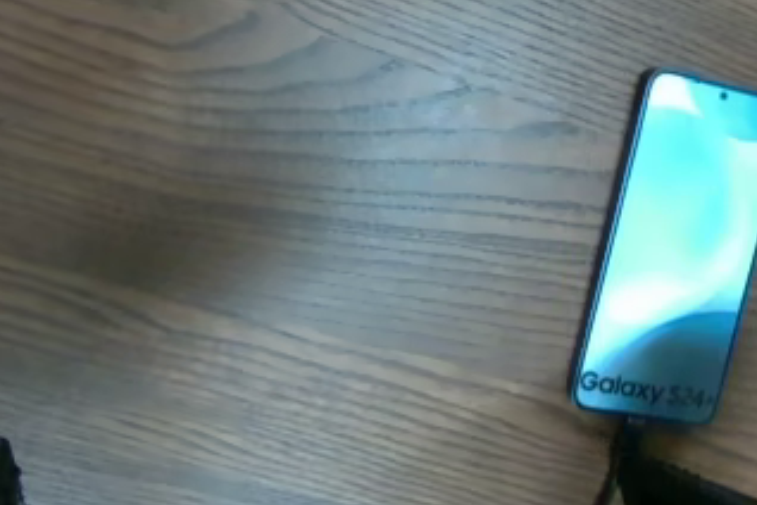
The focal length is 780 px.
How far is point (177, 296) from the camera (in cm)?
31.9
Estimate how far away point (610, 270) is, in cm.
34.5
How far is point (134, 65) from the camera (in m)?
0.305
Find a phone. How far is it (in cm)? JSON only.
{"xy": [710, 132], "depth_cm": 34.4}
